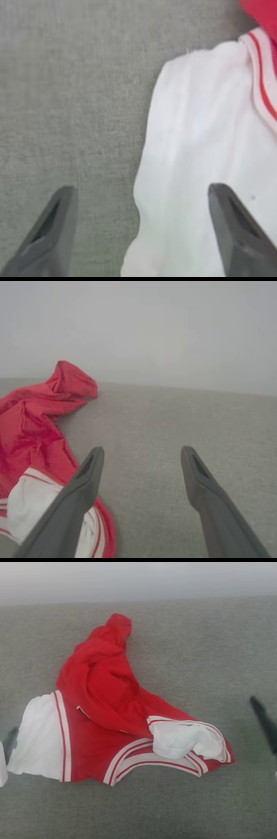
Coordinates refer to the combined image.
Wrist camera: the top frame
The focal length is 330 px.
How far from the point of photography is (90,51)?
0.632ft

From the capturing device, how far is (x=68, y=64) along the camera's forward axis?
19.0 centimetres

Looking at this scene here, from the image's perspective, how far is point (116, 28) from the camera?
0.646 feet

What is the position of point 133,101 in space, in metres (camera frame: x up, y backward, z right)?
(0.020, -0.184, -0.003)

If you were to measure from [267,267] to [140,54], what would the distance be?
0.478 feet

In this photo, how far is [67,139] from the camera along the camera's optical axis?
178 mm

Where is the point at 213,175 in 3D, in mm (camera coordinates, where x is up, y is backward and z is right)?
(-18, -163, 37)

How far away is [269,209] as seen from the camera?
164 mm

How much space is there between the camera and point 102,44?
0.19 metres

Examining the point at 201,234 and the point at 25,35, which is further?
the point at 25,35

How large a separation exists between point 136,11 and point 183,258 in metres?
0.14

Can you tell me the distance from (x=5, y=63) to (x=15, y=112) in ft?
0.10

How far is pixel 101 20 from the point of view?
0.20 meters

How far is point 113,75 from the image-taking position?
0.19 m

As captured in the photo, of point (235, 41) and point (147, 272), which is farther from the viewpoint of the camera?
point (235, 41)

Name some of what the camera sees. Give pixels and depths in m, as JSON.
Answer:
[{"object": "white sleeve", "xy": [189, 180], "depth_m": 0.162}]

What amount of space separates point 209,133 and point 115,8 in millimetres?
96
